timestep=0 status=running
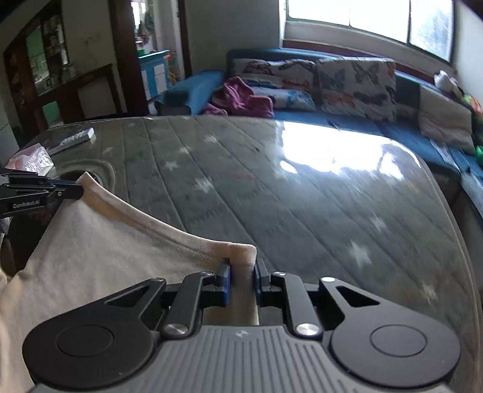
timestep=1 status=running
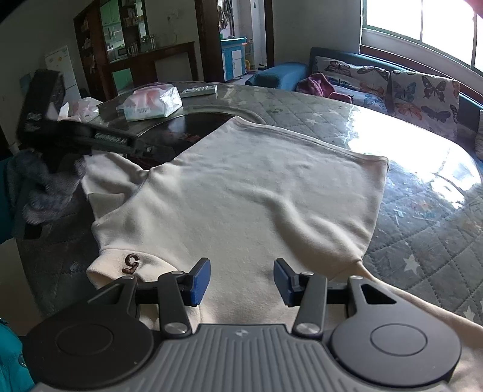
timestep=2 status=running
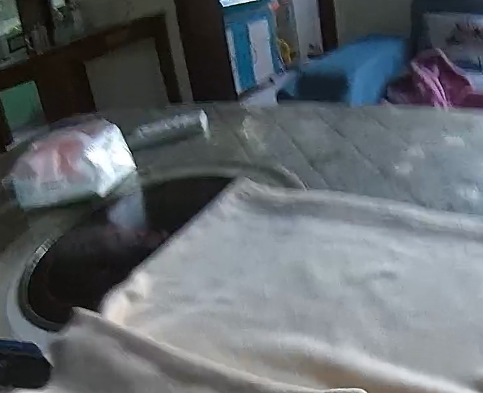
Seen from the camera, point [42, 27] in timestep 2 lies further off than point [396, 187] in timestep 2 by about 2.06 m.
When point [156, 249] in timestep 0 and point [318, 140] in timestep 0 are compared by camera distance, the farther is point [318, 140] in timestep 0.
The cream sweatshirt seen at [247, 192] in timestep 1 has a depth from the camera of 0.25 m.
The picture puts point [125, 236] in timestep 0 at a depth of 0.19 m.
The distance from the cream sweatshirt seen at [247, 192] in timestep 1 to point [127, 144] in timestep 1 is 0.14 m.
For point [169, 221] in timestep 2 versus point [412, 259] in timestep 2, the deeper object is point [169, 221] in timestep 2.
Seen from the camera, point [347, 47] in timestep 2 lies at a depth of 1.64 m.
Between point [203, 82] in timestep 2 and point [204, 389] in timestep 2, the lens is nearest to point [204, 389] in timestep 2.
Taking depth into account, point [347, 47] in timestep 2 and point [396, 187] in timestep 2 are 1.37 m apart.
